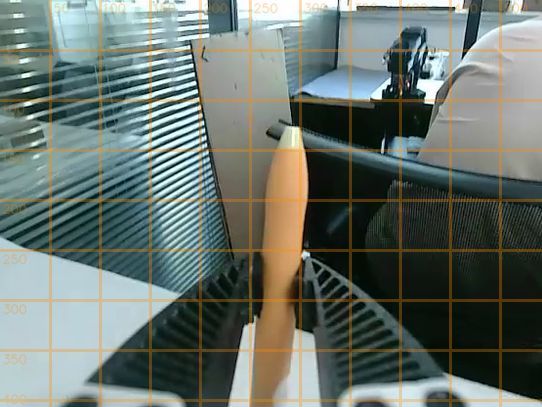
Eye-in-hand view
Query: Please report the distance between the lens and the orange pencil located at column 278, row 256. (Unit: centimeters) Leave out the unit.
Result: 13.2
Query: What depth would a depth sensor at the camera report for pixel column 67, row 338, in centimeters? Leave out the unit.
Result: 46.6
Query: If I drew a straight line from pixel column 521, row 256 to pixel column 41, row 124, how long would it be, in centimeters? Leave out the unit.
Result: 75.8
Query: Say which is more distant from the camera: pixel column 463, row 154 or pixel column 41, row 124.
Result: pixel column 41, row 124
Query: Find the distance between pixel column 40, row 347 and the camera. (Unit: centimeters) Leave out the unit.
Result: 45.5
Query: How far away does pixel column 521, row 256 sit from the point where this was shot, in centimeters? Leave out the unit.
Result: 52.0
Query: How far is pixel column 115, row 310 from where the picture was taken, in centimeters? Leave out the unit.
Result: 49.7
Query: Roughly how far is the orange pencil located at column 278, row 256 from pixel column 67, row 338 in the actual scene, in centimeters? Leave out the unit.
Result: 41.1
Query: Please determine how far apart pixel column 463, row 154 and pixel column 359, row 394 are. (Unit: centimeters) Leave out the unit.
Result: 56.9
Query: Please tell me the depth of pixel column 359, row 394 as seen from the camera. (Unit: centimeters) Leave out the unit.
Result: 7.8
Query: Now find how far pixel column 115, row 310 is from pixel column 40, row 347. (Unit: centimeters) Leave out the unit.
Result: 7.7
